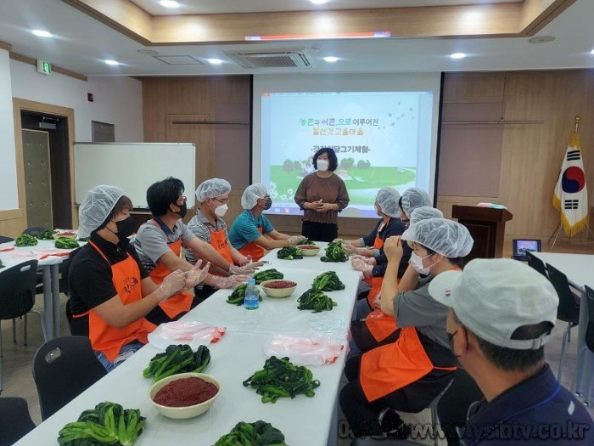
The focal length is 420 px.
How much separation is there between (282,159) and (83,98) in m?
3.17

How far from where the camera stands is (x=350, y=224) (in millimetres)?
6941

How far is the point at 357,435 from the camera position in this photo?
1836mm

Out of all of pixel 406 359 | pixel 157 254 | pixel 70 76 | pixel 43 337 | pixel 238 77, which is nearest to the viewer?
pixel 406 359

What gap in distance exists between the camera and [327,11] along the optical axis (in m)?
4.25

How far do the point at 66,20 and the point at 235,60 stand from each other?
1959 millimetres

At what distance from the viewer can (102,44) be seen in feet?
15.3

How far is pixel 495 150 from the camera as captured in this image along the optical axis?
6.66 m

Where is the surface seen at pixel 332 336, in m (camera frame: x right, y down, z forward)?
(0.15, 0.49, 1.80)

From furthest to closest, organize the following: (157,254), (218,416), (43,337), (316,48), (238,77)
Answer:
(238,77), (316,48), (43,337), (157,254), (218,416)

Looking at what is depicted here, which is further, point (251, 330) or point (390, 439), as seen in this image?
point (251, 330)

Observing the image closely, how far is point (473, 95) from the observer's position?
6562mm

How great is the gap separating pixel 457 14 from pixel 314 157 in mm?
2004

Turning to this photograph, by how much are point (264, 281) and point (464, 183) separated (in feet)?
17.4

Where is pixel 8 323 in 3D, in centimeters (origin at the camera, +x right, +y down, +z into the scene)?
(-274, 95, 395)

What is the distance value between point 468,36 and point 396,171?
2.40 m

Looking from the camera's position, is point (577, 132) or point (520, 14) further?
point (577, 132)

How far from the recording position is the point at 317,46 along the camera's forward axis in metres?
4.58

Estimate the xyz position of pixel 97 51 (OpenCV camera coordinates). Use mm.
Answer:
(-2381, -2042, 4949)

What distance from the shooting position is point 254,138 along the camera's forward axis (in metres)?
6.46

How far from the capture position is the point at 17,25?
407cm

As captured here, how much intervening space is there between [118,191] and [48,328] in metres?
1.92

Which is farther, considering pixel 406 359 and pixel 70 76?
pixel 70 76
